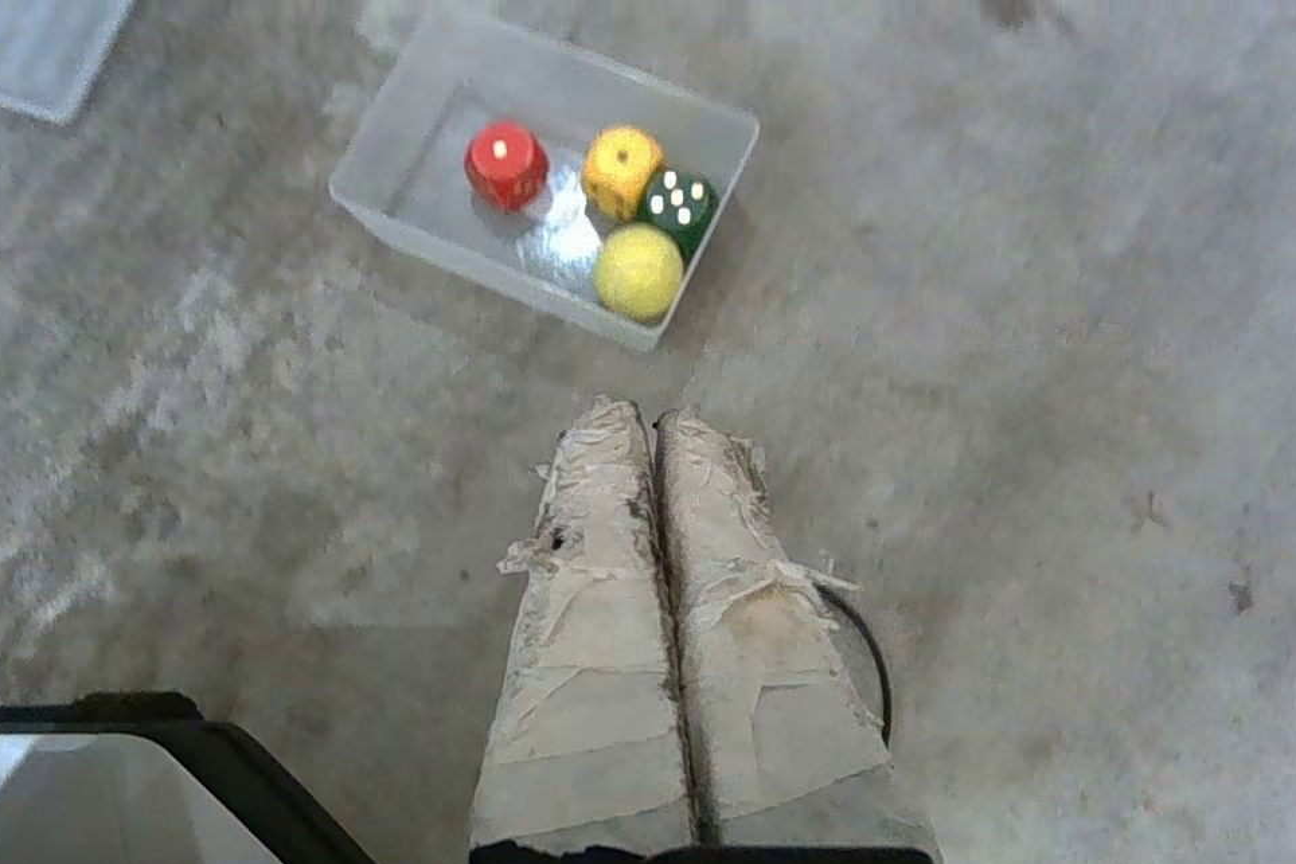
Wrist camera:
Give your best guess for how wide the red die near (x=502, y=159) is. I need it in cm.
6.1 cm wide.
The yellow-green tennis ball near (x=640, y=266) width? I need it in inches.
Looks like 2.5 in.
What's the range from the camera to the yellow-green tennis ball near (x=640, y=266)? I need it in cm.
Depth: 62.0 cm.
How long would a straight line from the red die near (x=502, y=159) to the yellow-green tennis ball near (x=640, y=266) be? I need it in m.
Close to 0.138 m.
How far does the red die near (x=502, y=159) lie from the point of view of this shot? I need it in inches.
25.5 in or so.
